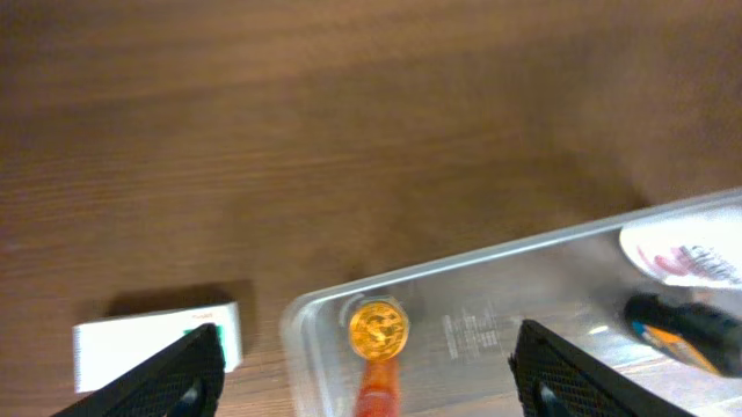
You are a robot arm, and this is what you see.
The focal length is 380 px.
**To end up at the small gold-lidded jar, should the container at <558, 278> be nudged left or right?**
left

**Is the small gold-lidded jar broader than 0.8 inches? Yes or no?**
Yes.

